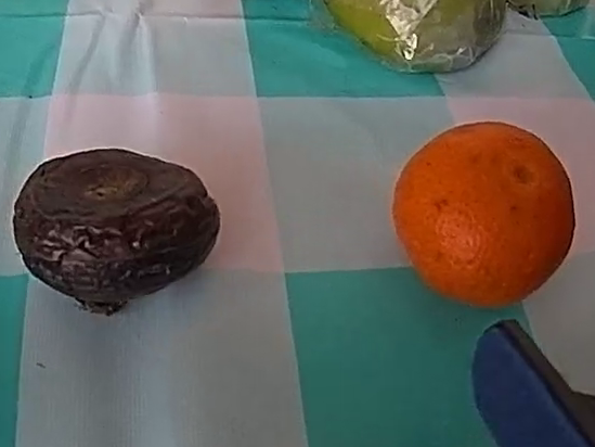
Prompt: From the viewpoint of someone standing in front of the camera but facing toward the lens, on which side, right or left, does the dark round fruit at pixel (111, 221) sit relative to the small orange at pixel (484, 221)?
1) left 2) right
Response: 2

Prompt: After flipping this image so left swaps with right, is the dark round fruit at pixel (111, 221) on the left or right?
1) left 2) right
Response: 2

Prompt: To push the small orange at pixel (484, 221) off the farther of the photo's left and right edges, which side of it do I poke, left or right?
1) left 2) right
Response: 2

